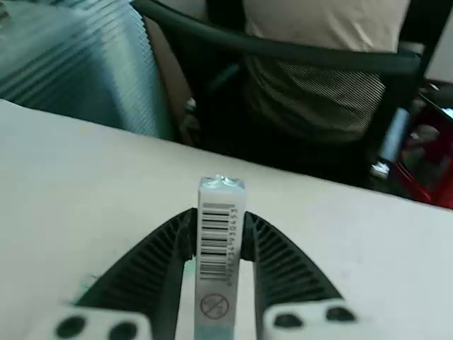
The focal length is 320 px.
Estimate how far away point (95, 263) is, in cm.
42.0
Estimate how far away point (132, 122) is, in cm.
112.1
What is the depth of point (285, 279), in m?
0.093
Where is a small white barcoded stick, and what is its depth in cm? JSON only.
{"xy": [216, 248], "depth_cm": 12.8}
